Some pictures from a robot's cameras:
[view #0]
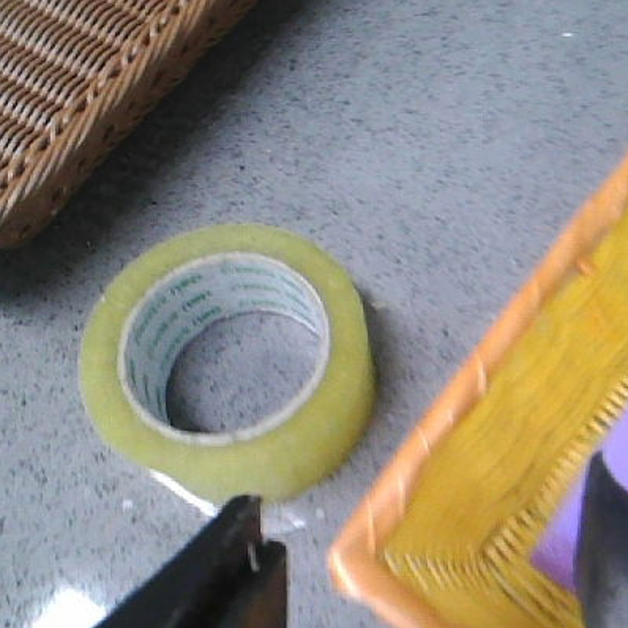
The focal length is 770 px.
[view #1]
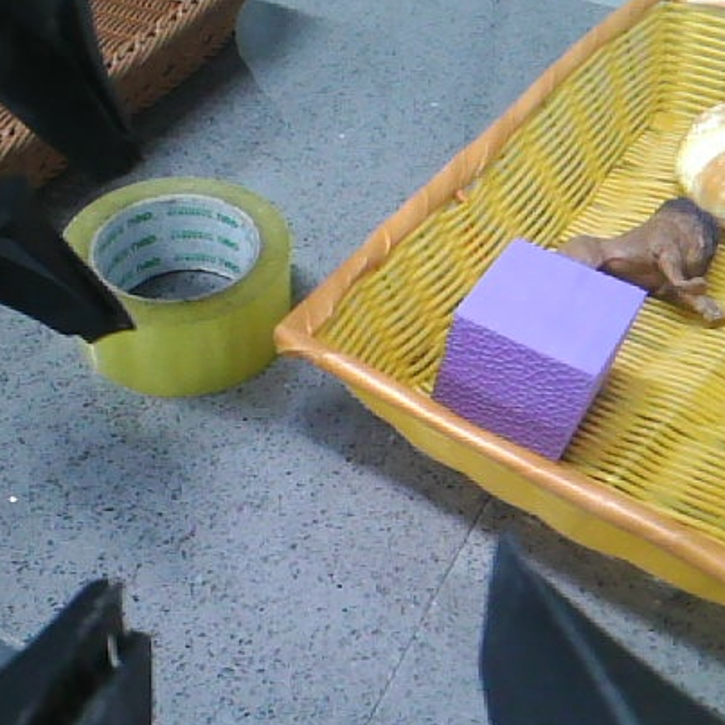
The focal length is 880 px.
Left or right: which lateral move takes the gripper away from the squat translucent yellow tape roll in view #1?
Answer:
Right
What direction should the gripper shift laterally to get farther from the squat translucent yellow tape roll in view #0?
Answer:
Right
